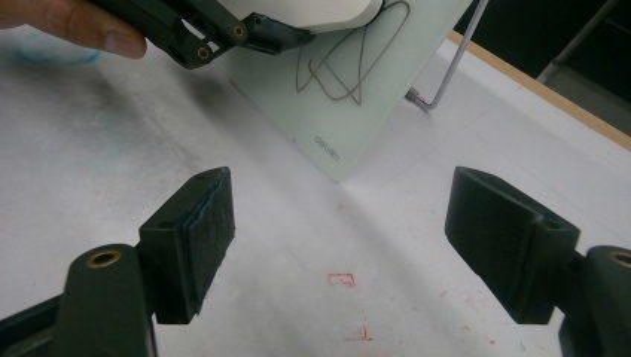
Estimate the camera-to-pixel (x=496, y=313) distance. Roughly 175 millimeters.
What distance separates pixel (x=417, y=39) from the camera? Roughly 167 millimeters.
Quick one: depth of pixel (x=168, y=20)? Roughly 140 millimeters.
